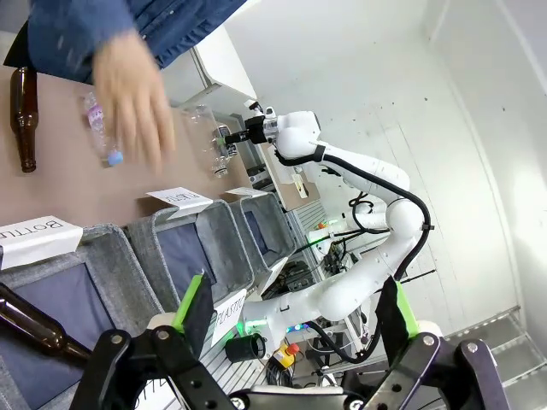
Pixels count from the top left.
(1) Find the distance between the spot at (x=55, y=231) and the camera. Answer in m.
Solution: Around 0.337 metres.
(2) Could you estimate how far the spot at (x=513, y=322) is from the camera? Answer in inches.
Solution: Approximately 103.1 inches.
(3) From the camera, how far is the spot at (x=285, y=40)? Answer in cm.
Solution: I'd estimate 246.8 centimetres.
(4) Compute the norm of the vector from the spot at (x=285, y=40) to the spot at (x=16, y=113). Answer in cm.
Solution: It comes to 258.6 centimetres.
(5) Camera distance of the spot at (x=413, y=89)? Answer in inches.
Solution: Its depth is about 110.8 inches.
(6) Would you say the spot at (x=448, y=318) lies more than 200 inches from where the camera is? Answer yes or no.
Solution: No
